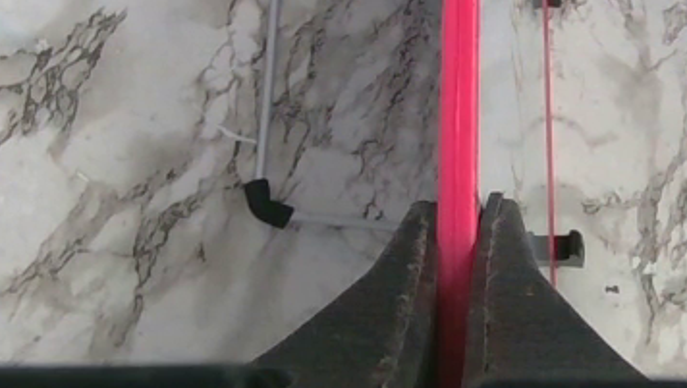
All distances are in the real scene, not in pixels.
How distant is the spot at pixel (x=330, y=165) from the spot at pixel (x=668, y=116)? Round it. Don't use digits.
twenty-four centimetres
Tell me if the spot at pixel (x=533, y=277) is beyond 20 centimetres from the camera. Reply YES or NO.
NO
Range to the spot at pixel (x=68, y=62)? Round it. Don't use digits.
thirty-eight centimetres
